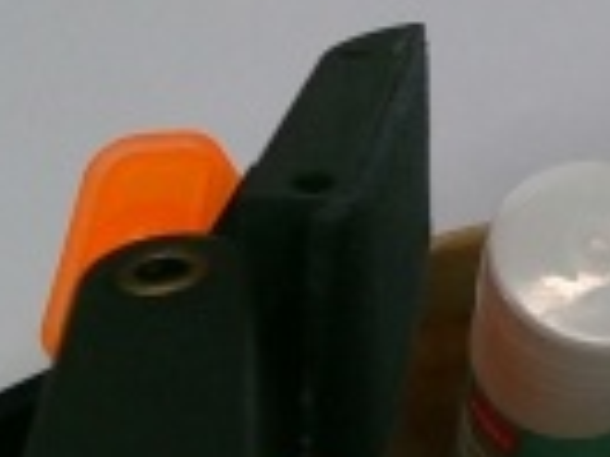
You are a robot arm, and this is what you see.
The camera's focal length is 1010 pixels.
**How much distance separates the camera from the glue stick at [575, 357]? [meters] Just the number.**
0.111

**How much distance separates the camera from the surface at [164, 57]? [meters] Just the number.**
0.270

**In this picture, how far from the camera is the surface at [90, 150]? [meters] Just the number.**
0.258

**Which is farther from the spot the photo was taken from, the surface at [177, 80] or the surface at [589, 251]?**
surface at [177, 80]

